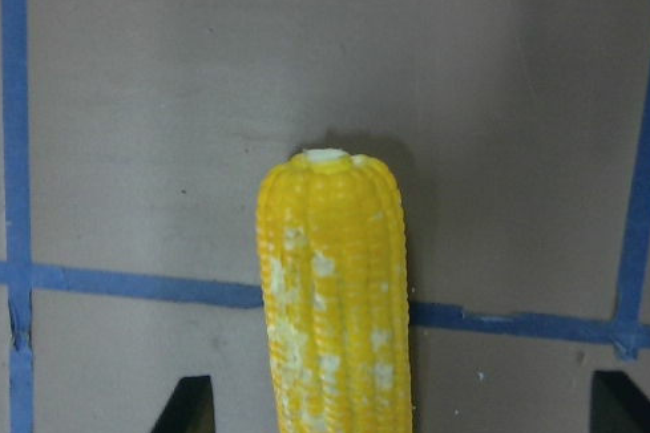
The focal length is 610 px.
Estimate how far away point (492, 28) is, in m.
0.214
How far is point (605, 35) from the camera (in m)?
0.212
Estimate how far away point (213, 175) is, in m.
0.227
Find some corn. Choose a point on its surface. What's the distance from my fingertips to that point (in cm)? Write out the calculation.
Where the fingertips would meet: pixel (396, 387), depth ≈ 16.0 cm
Corn: pixel (328, 210), depth ≈ 18.5 cm
Forward = object depth − fingertip depth = 18.5 − 16.0 = 2.5 cm
Right of the fingertips ≈ -1.9 cm
Down from the fingertips ≈ -4.4 cm
Total distance = √(forward² + right² + down²) = √(2.5² + (-1.9)² + (-4.4)²) = 5.4 cm
